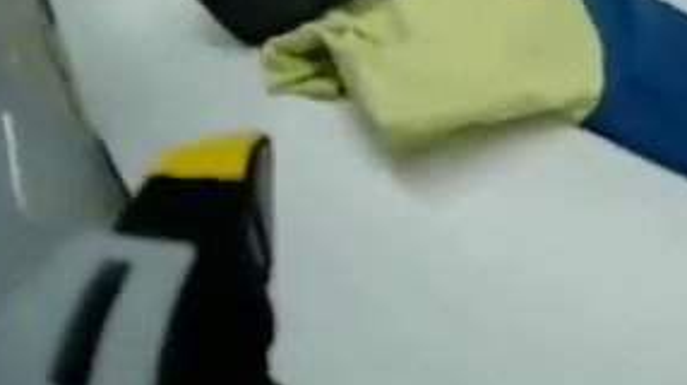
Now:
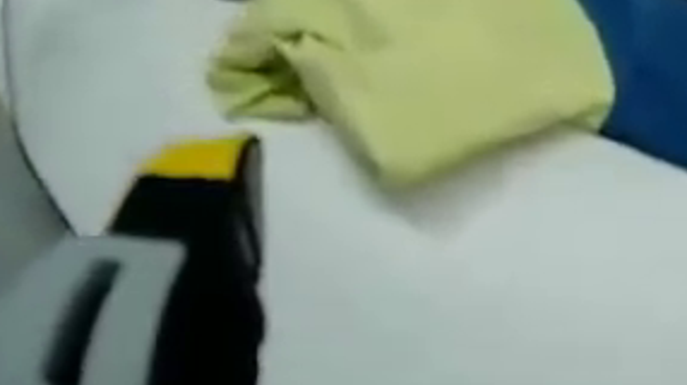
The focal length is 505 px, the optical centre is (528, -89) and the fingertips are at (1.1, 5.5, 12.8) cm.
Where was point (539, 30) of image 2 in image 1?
[546, 37]
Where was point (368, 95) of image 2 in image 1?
[385, 73]
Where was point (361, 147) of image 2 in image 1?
[373, 121]
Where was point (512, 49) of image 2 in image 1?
[519, 51]
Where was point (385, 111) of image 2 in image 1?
[395, 86]
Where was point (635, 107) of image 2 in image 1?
[626, 109]
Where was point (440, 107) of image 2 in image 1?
[442, 87]
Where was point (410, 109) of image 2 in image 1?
[416, 92]
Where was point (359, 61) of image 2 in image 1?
[384, 52]
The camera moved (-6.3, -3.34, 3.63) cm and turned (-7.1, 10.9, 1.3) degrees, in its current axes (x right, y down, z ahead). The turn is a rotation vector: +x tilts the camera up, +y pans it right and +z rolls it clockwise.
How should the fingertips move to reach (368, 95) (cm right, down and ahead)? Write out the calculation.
Same point in image 1: (385, 73)
Lens distortion: large, but it has little effect on this depth
Corrected for the turn = (385, 73) rotated by (7.1, -10.9, -1.3) degrees = (284, 20)
Shift in x = 284 - 368 = -84 px
Pixels from centre = 284 - 528 = -244 px
Depth = (focal length × move right - pixels from centre × move ahead) / shift = (505 × (-6.3) - (-244) × 3.63) / (-84) = (-3181.5 - (-885.72)) / (-84) = -2295.78 / (-84) = 27.3 cm
Right of the camera ≈ -9.4 cm
Down from the camera ≈ 10.8 cm
From the fingertips = (right, down, depth) - fingertips = (-9.4, 10.8, 27.3) - (1.1, 5.5, 12.8) = (-10.5, 5.3, 14.5) cm
Would the fingertips close on that exact spot? no
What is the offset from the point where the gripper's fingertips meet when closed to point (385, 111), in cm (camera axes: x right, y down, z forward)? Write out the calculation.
Same point in image 1: (395, 86)
Lens distortion: large, but it has little effect on this depth
Corrected for the turn = (395, 86) rotated by (7.1, -10.9, -1.3) degrees = (296, 32)
Shift in x = 296 - 385 = -89 px
Pixels from centre = 296 - 528 = -232 px
Depth = (focal length × move right - pixels from centre × move ahead) / shift = (505 × (-6.3) - (-232) × 3.63) / (-89) = (-3181.5 - (-842.16)) / (-89) = -2339.34 / (-89) = 26.3 cm
Right of the camera ≈ -8.1 cm
Down from the camera ≈ 11.4 cm
From the fingertips = (right, down, depth) - fingertips = (-8.1, 11.4, 26.3) - (1.1, 5.5, 12.8) = (-9.2, 5.9, 13.5) cm
Would the fingertips close on that exact spot? no
